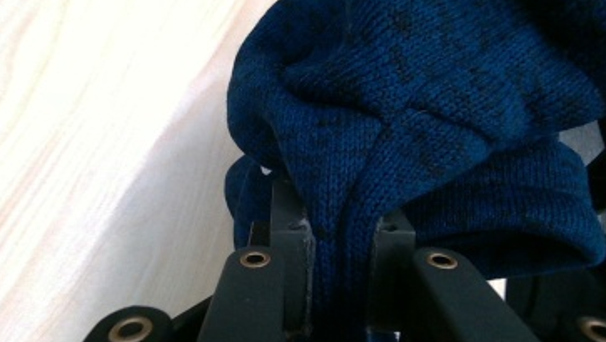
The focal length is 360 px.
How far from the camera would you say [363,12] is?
0.08 meters

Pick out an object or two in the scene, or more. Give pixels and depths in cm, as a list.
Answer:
- blue sweater (441,87): 7.9 cm

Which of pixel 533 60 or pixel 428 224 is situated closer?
pixel 533 60

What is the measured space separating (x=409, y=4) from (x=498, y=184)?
0.176ft

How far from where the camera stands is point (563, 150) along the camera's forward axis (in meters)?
0.10

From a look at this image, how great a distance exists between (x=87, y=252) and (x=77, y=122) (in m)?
0.09

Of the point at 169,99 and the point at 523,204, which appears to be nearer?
the point at 523,204

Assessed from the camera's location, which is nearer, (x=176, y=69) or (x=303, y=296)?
(x=303, y=296)

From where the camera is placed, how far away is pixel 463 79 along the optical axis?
8.0cm

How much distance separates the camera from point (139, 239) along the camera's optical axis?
0.21m

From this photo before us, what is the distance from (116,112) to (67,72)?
0.04 meters

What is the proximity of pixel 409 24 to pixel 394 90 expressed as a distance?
0.047ft

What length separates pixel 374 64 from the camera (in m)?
0.08

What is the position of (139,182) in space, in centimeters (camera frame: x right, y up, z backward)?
(-10.4, -0.7, -22.6)

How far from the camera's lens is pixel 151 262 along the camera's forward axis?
0.21 metres

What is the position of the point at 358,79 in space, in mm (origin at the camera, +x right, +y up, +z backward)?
(12, 20, -80)

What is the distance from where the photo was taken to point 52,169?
0.713 ft

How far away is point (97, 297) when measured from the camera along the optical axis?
0.20m
